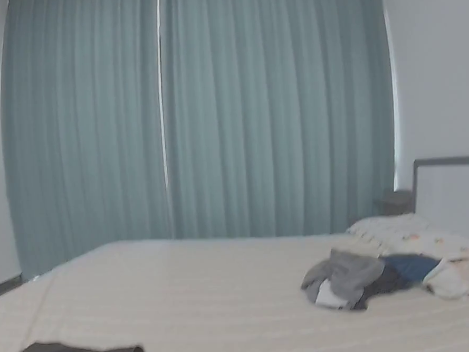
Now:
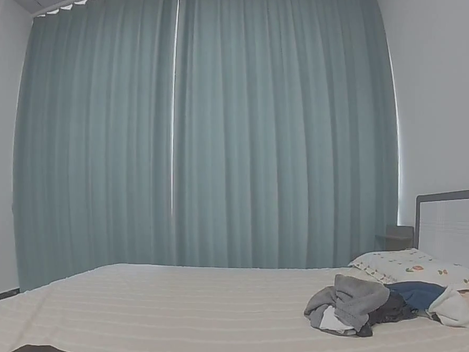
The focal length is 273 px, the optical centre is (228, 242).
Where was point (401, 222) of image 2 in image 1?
[398, 186]
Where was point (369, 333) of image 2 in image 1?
[364, 307]
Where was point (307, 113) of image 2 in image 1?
[300, 76]
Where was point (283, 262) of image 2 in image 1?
[280, 228]
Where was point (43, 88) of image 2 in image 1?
[25, 70]
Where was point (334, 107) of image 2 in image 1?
[327, 69]
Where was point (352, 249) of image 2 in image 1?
[349, 213]
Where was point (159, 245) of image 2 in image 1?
[156, 218]
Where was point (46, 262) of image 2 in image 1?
[46, 244]
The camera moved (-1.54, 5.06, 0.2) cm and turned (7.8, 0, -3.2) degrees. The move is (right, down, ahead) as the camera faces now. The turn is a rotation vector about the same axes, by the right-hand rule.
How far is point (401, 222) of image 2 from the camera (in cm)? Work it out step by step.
Same point in image 1: (398, 186)
Lens distortion: too large to triangulate
Estimated depth ≈ 181.6 cm
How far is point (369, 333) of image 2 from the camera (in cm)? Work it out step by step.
Same point in image 1: (364, 307)
Lens distortion: too large to triangulate
Estimated depth ≈ 65.9 cm
